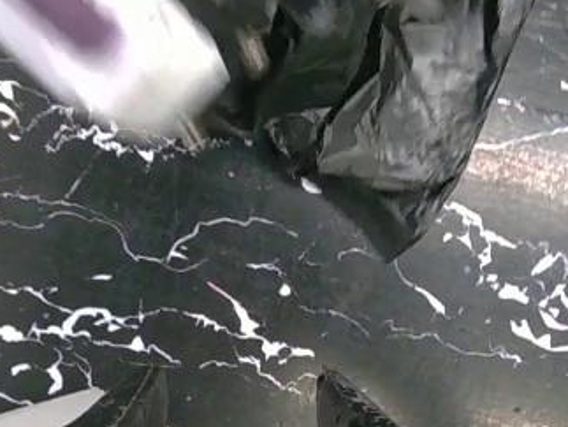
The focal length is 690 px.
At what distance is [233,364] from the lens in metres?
0.35

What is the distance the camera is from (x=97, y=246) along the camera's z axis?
1.157 feet

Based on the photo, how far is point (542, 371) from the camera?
338mm

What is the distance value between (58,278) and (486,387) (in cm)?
22.6

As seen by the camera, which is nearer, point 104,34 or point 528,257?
point 104,34

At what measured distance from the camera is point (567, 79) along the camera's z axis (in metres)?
0.34

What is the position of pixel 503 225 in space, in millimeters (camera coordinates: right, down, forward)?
(106, 7, 339)

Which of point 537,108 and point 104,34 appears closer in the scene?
point 104,34

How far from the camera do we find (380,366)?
0.34m

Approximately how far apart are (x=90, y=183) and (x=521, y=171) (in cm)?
21.3

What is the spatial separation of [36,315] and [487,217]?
23.7cm

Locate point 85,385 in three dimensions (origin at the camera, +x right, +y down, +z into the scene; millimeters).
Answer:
(-106, 92, 353)

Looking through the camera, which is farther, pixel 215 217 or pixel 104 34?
pixel 215 217

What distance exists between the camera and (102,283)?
13.88 inches

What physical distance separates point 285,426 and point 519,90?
20.0 cm

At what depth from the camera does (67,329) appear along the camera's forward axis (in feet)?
1.16

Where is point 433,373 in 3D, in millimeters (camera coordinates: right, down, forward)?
(75, 80, 341)

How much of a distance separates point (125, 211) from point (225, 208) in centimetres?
5.2

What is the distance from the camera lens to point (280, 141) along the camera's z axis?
340mm

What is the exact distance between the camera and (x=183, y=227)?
35.0cm

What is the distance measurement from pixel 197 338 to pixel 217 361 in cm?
1.6
